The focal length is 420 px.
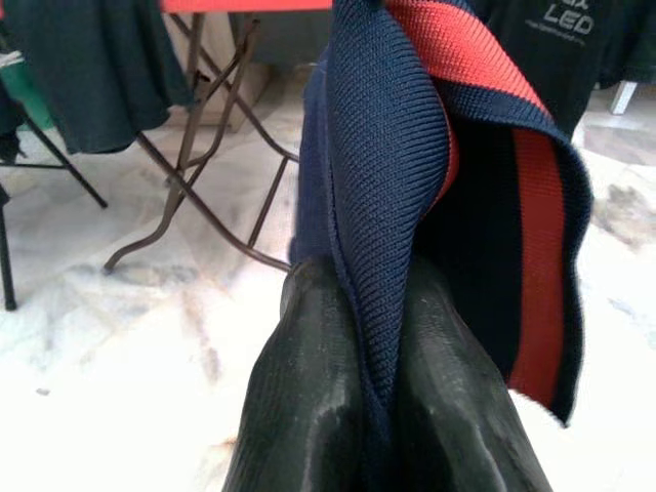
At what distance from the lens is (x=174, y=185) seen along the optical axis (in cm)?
80.1

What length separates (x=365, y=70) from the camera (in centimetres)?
6.9

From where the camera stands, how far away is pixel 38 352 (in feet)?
2.878

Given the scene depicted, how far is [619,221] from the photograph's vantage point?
109.6 centimetres

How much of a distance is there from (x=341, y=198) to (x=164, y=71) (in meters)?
0.453

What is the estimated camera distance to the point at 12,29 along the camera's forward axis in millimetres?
414

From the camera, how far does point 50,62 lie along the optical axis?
41.9 centimetres

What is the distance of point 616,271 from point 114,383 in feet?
3.758

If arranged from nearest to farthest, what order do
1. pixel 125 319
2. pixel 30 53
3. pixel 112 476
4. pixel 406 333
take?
1. pixel 406 333
2. pixel 30 53
3. pixel 112 476
4. pixel 125 319

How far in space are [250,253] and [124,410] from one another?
0.389m

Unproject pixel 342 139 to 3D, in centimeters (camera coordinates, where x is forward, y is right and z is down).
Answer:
(6.9, 0.2, -1.8)

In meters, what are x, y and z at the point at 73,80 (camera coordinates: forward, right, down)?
(0.423, -0.269, -0.171)

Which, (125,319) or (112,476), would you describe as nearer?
(112,476)

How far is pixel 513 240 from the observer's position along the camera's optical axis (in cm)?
8.0

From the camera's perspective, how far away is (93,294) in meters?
0.978

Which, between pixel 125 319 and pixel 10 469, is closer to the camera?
pixel 10 469

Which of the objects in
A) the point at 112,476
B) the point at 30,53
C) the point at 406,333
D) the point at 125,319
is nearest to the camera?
the point at 406,333

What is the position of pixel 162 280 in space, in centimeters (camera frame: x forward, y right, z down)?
(100.7, -41.9, 8.3)

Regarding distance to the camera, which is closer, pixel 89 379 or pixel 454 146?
pixel 454 146

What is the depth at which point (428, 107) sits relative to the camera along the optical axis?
6.9 cm

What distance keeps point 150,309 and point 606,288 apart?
1050 millimetres

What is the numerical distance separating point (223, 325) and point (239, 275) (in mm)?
146

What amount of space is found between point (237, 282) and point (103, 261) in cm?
36.7
